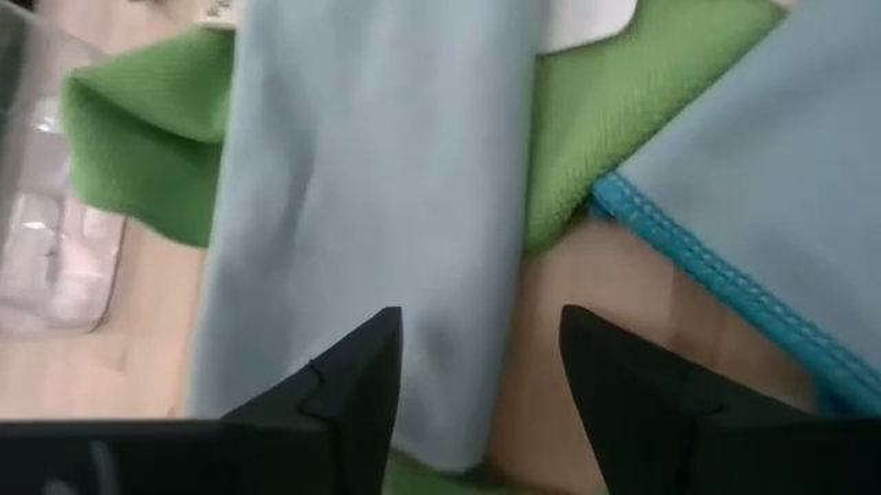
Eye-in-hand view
Query: Suppose a robot must pull the white tag at (x=588, y=22), not push it, so it ends up further off-centre in the image. Which side of the white tag at (x=588, y=22) should the gripper hold, left or right?
Result: right
Query: Ignoring the half of the frame that the white tag at (x=588, y=22) is missing from, which half remains to look at, left or right?
Result: right
